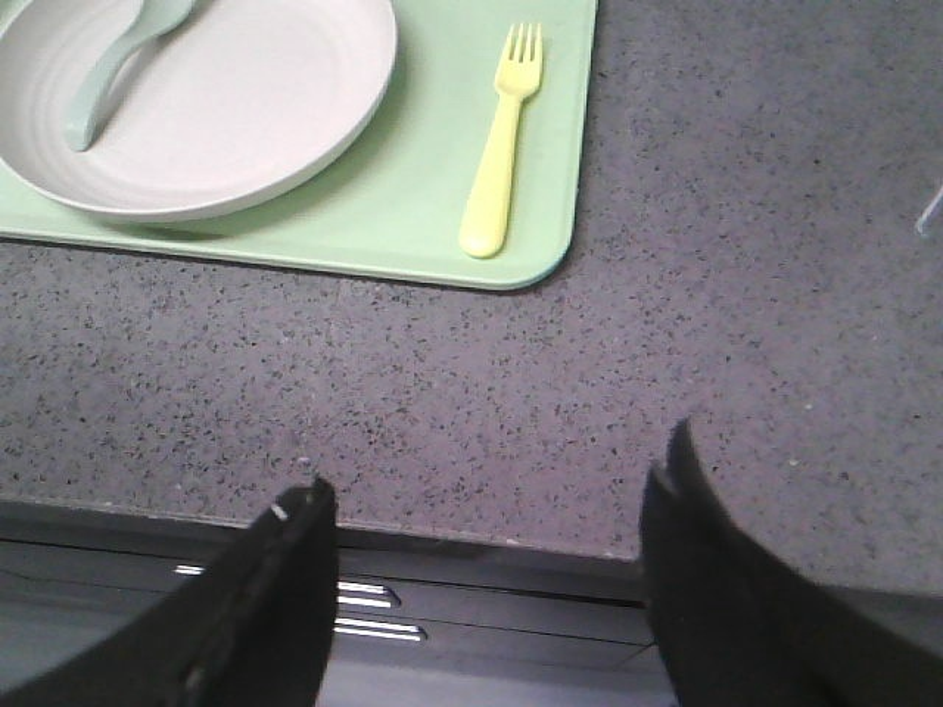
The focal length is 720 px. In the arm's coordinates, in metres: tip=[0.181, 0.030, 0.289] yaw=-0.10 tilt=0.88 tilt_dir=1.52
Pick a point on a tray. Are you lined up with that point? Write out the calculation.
Tray: pixel (377, 214)
Spot straight below the gripper: (516, 664)
Error right in the picture ≈ -0.062 m
Error up in the picture ≈ 0.213 m
Picture right, in the arm's axes = (cos(yaw), sin(yaw)) = (cos(-0.10), sin(-0.10)) = (0.995, -0.100)
Picture up, in the arm's axes = (-sin(yaw), cos(yaw)) = (0.100, 0.995)
Move = error right × picture right + error up × picture up = -0.062 × (0.995, -0.100) + 0.213 × (0.100, 0.995) = (-0.040, 0.218) m
Target = tip + move = (0.181, 0.030) + (-0.040, 0.218) = (0.141, 0.248) m
Distance to move = √((-0.040)² + 0.218²) = 0.222 m
Lined up (within 0.02 m)? 0.222 ≥ 0.02, so no
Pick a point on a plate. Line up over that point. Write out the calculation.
Plate: pixel (240, 103)
Spot straight below the gripper: (516, 664)
Error right in the picture ≈ -0.141 m
Error up in the picture ≈ 0.291 m
Picture right, in the arm's axes = (cos(yaw), sin(yaw)) = (cos(-0.10), sin(-0.10)) = (0.995, -0.100)
Picture up, in the arm's axes = (-sin(yaw), cos(yaw)) = (0.100, 0.995)
Move = error right × picture right + error up × picture up = -0.141 × (0.995, -0.100) + 0.291 × (0.100, 0.995) = (-0.111, 0.304) m
Target = tip + move = (0.181, 0.030) + (-0.111, 0.304) = (0.070, 0.334) m
Distance to move = √((-0.111)² + 0.304²) = 0.324 m
Lined up to begin with (within 0.02 m)? 0.324 ≥ 0.02, so no
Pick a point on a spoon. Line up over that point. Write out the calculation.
Spoon: pixel (103, 72)
Spot straight below the gripper: (516, 664)
Error right in the picture ≈ -0.212 m
Error up in the picture ≈ 0.301 m
Picture right, in the arm's axes = (cos(yaw), sin(yaw)) = (cos(-0.10), sin(-0.10)) = (0.995, -0.100)
Picture up, in the arm's axes = (-sin(yaw), cos(yaw)) = (0.100, 0.995)
Move = error right × picture right + error up × picture up = -0.212 × (0.995, -0.100) + 0.301 × (0.100, 0.995) = (-0.181, 0.321) m
Target = tip + move = (0.181, 0.030) + (-0.181, 0.321) = (0.000, 0.351) m
Distance to move = √((-0.181)² + 0.321²) = 0.369 m
Lined up to begin with (within 0.02 m)? 0.369 ≥ 0.02, so no
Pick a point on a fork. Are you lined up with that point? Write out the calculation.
Fork: pixel (482, 229)
Spot straight below the gripper: (516, 664)
Error right in the picture ≈ -0.007 m
Error up in the picture ≈ 0.196 m
Picture right, in the arm's axes = (cos(yaw), sin(yaw)) = (cos(-0.10), sin(-0.10)) = (0.995, -0.100)
Picture up, in the arm's axes = (-sin(yaw), cos(yaw)) = (0.100, 0.995)
Move = error right × picture right + error up × picture up = -0.007 × (0.995, -0.100) + 0.196 × (0.100, 0.995) = (0.013, 0.196) m
Target = tip + move = (0.181, 0.030) + (0.013, 0.196) = (0.194, 0.226) m
Distance to move = √(0.013² + 0.196²) = 0.196 m
Lined up (within 0.02 m)? 0.196 ≥ 0.02, so no
